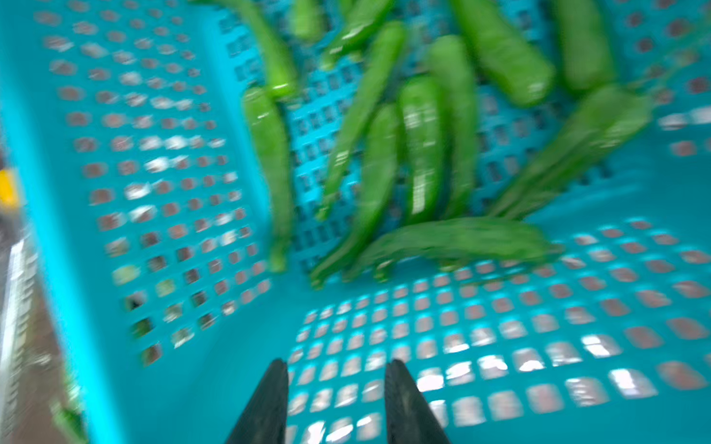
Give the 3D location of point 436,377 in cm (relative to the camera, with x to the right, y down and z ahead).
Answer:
(2.7, 5.0, 12.0)

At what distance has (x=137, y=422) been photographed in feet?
0.406

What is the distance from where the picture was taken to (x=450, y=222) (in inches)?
6.16

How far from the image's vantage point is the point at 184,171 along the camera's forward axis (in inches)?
6.29

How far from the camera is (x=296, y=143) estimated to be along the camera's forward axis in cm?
19.1

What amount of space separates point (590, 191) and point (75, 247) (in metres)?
0.223

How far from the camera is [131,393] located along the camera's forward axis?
124 mm

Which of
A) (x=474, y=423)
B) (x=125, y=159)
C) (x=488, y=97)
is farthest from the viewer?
(x=488, y=97)

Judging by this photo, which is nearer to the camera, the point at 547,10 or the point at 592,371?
the point at 592,371

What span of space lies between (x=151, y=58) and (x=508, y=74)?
17.7cm

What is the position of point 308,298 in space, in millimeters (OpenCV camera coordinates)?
(-28, 41, 195)

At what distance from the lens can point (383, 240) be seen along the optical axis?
0.170 m

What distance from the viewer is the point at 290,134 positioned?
0.191 meters

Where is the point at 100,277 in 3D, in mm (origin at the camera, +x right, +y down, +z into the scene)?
(-97, 19, 119)

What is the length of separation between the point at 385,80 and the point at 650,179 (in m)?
0.125

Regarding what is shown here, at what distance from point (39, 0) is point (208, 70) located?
8.1 centimetres

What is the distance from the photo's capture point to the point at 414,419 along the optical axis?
7.6 centimetres

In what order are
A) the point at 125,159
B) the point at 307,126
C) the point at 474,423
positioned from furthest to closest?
the point at 307,126 > the point at 125,159 > the point at 474,423

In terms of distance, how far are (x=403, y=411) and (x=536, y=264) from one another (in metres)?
0.101

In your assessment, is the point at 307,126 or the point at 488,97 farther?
the point at 307,126

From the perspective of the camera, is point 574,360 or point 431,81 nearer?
point 574,360

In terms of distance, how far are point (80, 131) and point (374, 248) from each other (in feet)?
0.455

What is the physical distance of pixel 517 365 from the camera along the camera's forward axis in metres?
0.114
